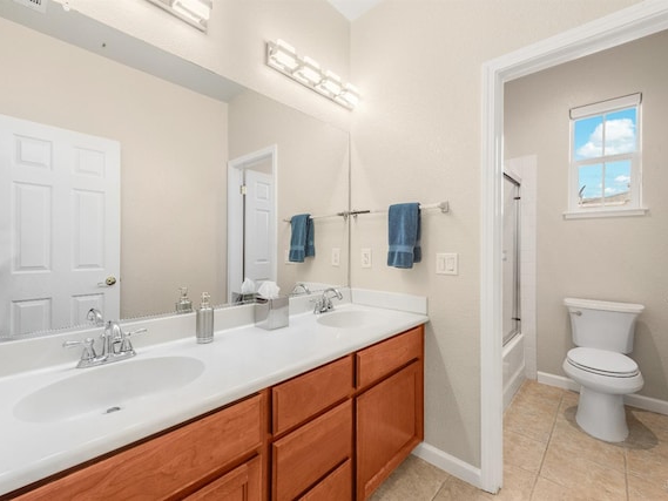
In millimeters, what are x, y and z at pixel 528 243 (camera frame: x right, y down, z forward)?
(1660, -59, 2744)

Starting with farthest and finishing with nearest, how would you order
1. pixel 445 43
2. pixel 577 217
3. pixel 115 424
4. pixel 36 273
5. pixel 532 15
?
pixel 577 217, pixel 445 43, pixel 532 15, pixel 36 273, pixel 115 424

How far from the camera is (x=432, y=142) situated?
1.74m

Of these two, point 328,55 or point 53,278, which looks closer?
point 53,278

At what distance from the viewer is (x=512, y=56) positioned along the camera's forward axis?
1478 millimetres

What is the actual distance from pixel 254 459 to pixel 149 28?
1600 millimetres

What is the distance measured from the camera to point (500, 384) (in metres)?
1.56

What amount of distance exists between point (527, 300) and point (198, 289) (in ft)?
8.69

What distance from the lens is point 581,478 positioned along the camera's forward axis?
63.7 inches

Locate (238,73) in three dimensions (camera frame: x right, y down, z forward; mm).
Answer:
(-464, -863, 1561)

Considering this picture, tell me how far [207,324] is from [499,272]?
1344 mm

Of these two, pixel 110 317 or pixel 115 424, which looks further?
pixel 110 317

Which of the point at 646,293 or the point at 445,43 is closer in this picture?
the point at 445,43

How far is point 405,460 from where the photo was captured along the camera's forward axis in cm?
177

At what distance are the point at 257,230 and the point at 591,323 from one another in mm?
2476

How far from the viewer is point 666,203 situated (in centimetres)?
220

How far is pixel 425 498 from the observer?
1.51m

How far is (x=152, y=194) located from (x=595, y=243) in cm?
298

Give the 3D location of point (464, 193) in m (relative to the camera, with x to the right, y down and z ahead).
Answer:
(0.66, -0.29, 1.62)

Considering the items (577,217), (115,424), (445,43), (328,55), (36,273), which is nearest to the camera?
(115,424)

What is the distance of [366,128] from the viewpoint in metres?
2.05

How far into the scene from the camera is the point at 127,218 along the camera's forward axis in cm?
121

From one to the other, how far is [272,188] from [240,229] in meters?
0.31
